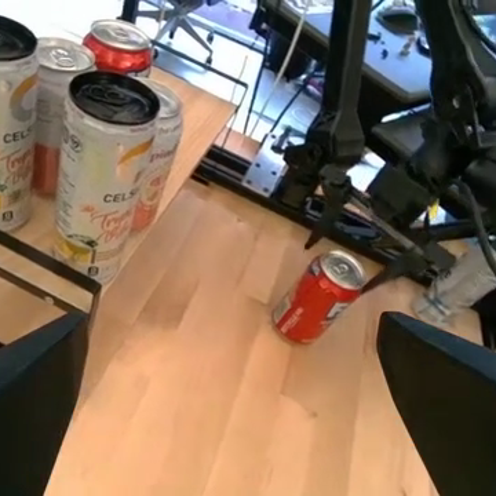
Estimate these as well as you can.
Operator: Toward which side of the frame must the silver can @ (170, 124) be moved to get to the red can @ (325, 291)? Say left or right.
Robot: right
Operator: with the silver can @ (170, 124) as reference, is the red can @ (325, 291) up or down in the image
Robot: down
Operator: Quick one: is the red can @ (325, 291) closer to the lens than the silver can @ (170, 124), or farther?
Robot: farther
